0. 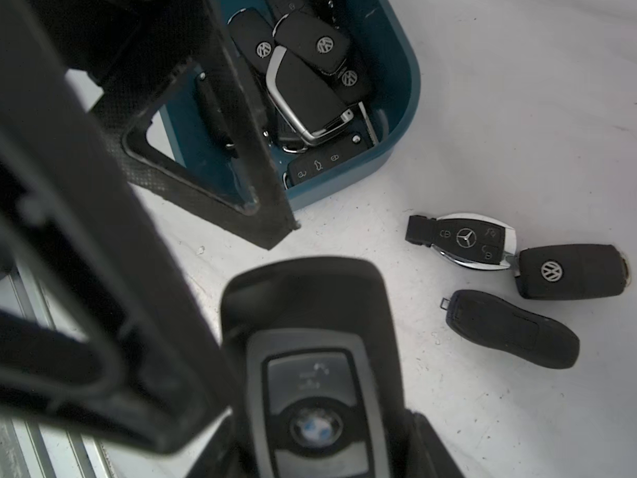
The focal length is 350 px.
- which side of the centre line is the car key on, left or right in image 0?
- Right
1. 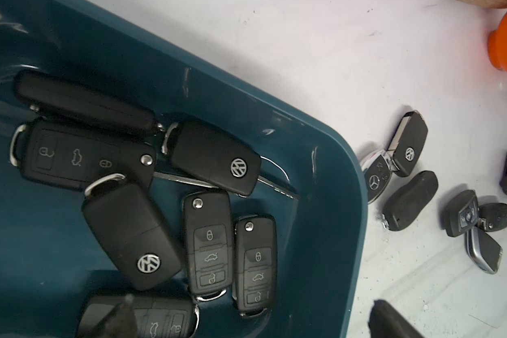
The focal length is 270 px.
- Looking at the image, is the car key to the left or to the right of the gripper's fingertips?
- Left
